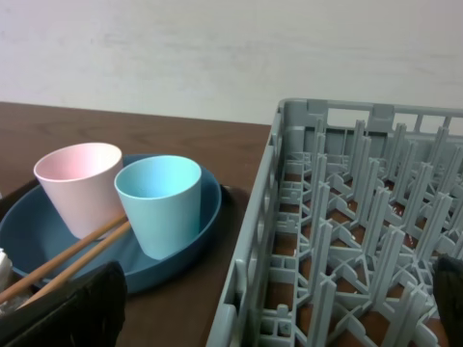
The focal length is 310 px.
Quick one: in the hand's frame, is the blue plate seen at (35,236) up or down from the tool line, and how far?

The up/down offset of the blue plate seen at (35,236) from the tool axis, in the gripper's frame, is 114 mm down.

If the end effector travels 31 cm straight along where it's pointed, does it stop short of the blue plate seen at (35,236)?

No

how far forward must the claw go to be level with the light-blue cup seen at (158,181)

In the gripper's forward direction, the gap from the tips to the light-blue cup seen at (158,181) measures 209 mm.

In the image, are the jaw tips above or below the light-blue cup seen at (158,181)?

The jaw tips appear below the light-blue cup seen at (158,181) in the image.

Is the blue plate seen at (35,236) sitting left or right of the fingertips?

To line up with the blue plate seen at (35,236), the gripper must shift left.

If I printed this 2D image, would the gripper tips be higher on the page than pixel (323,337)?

Yes.

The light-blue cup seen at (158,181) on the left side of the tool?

Yes

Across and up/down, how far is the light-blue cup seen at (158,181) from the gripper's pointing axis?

In the gripper frame, pointing the fingers straight at the light-blue cup seen at (158,181) calls for a shift of 116 mm to the left and 68 mm down.

